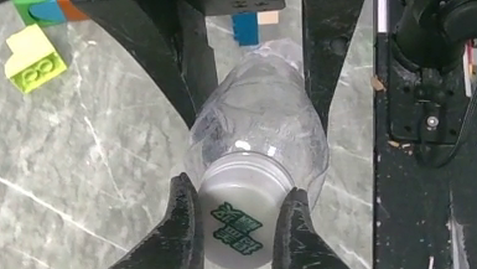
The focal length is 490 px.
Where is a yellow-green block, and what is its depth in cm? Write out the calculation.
Position in the image: (36, 62)
Edge pixels: (12, 35), (44, 82)
Span in pixels = √((44 − 12)² + (82 − 35)²) = 57 px
Physical span ≈ 5.0 cm
Distance from the camera = focal length × physical span / span in pixels = 490 × 5.0 / 57 = 43.0 cm
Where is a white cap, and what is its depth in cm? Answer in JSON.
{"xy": [243, 191], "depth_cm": 13.6}
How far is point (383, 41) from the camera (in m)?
0.478
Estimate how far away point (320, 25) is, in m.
0.166
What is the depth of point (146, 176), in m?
0.423
